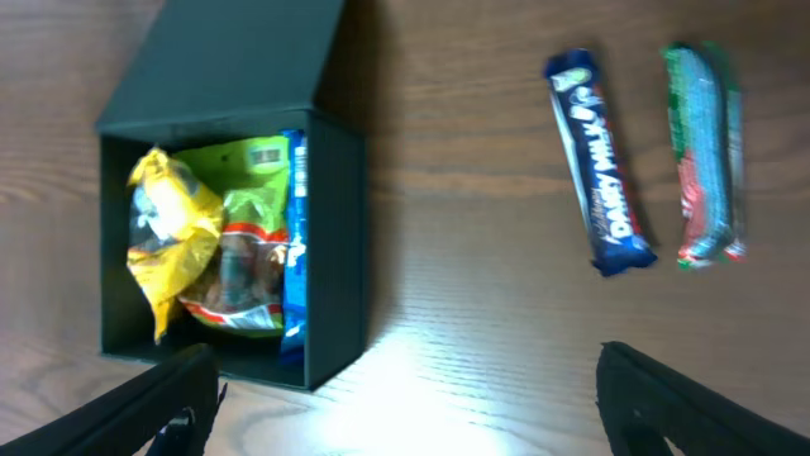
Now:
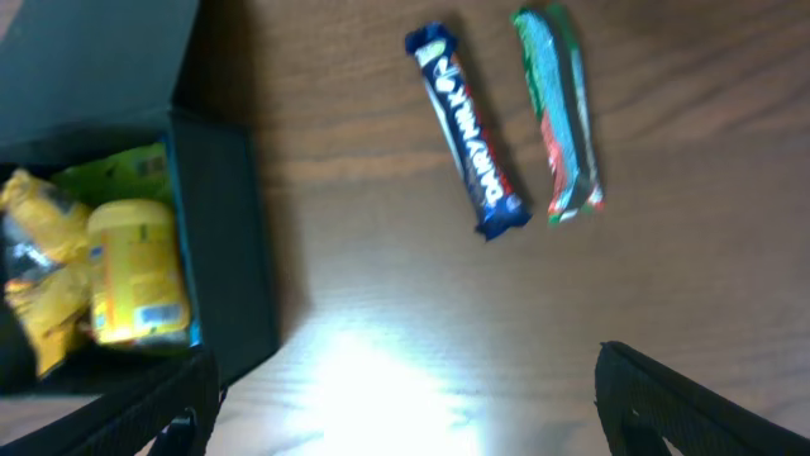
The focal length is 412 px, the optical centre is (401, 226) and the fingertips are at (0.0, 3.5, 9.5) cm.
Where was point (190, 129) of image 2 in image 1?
[320, 128]
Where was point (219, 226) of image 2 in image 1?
[331, 224]
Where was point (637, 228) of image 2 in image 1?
[779, 287]
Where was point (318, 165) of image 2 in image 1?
[429, 176]
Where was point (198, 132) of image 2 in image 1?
[325, 131]
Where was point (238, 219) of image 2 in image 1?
[346, 220]
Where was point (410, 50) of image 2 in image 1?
[547, 74]
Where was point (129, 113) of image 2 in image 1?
[267, 107]
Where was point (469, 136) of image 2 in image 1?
[601, 169]
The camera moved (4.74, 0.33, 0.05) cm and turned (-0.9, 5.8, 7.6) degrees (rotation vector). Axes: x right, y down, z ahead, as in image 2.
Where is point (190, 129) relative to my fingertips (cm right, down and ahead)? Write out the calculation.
Match in image 1: (320, 128)
Lens distortion: small
With the camera's turn undone = (320, 128) rotated by (0.9, -5.8, -7.6) degrees = (262, 133)
Parallax in x = 262 − 190 = 72 px
Pixels from centre = 262 − 401 = -139 px
Depth = (focal length × move right − pixels from centre × move ahead) / parallax = (412 × 4.74 − (-139) × 0.05) / 72 = (1952.88 − (-6.95)) / 72 = 1959.83 / 72 = 27.2 cm
Right of the camera = (x − centre x) × depth / focal length = (190 − 401) × 27.2 / 412 = -13.9 cm
Down from the camera = (y − centre y) × depth / focal length = (129 − 226) × 27.2 / 412 = -6.4 cm
From the fingertips = (right, down, depth) − fingertips = (-13.9, -6.4, 27.2) − (0.0, 3.5, 9.5) = (-13.9, -9.9, 17.7) cm
If I closed now, would that point be between the fingertips? no
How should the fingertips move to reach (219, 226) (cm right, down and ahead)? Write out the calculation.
Match in image 1: (331, 224)
Lens distortion: small
With the camera's turn undone = (331, 224) rotated by (0.9, -5.8, -7.6) degrees = (287, 230)
Parallax in x = 287 − 219 = 68 px
Pixels from centre = 287 − 401 = -114 px
Depth = (focal length × move right − pixels from centre × move ahead) / parallax = (412 × 4.74 − (-114) × 0.05) / 68 = (1952.88 − (-5.7)) / 68 = 1958.58 / 68 = 28.8 cm
Right of the camera = (x − centre x) × depth / focal length = (219 − 401) × 28.8 / 412 = -12.7 cm
Down from the camera = (y − centre y) × depth / focal length = (226 − 226) × 28.8 / 412 = 0.0 cm
From the fingertips = (right, down, depth) − fingertips = (-12.7, 0.0, 28.8) − (0.0, 3.5, 9.5) = (-12.7, -3.5, 19.3) cm
If I closed now, would that point be between the fingertips? no
